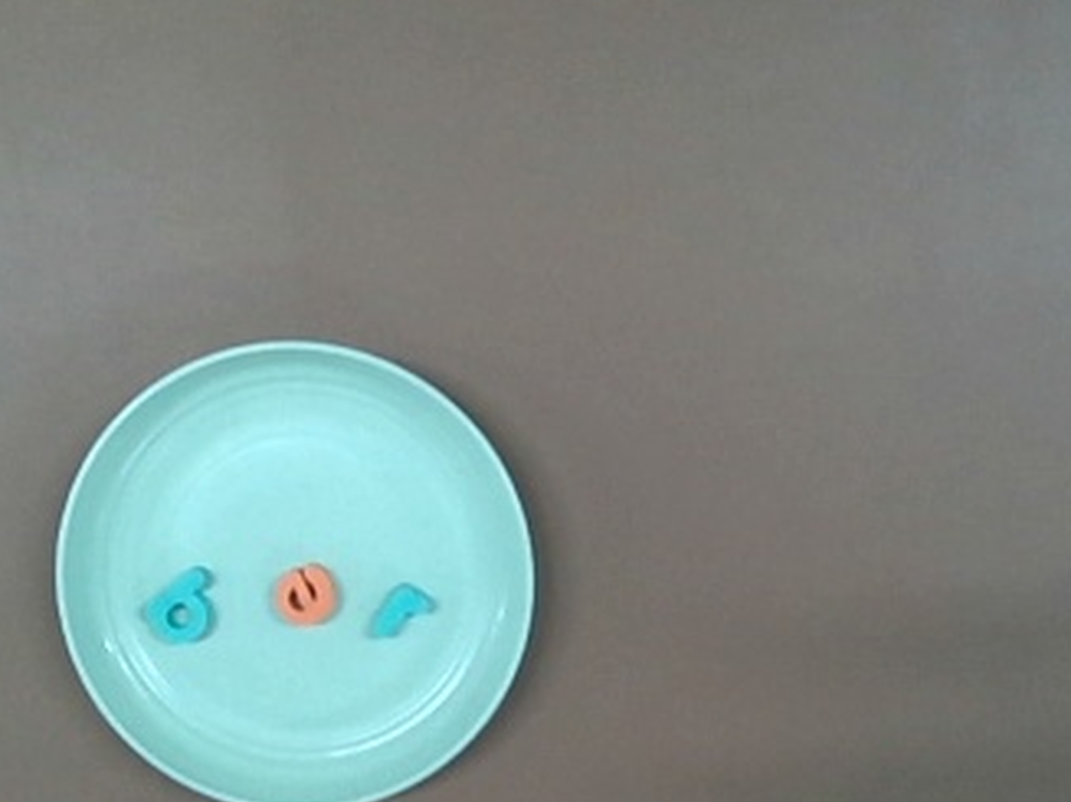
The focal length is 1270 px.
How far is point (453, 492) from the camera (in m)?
0.542
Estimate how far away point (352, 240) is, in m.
0.536
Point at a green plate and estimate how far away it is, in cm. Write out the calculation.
Pixel: (122, 679)
Endpoints: (69, 653), (519, 503)
Size in the image = √((519 − 69)² + (653 − 503)²) = 474 px
True size ≈ 20.0 cm
Distance from the camera = focal length × true size ÷ size in the image = 1270 × 20.0 ÷ 474 = 53.6 cm
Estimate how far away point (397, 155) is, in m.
0.531
